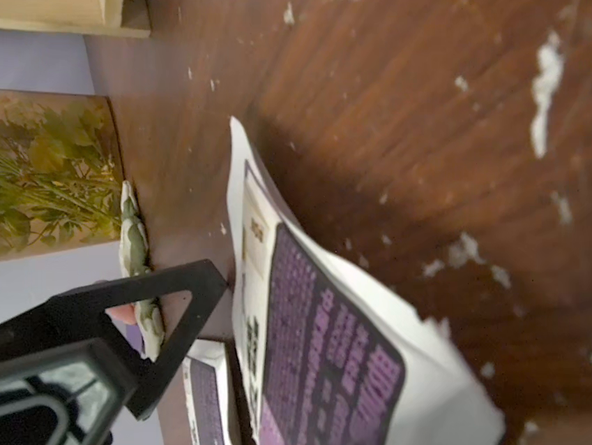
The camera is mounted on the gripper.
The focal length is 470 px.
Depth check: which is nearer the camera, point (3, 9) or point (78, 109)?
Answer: point (3, 9)
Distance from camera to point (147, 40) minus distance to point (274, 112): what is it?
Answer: 15.5 cm
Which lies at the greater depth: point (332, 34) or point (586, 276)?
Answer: point (332, 34)
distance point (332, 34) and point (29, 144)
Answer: 45.6 cm
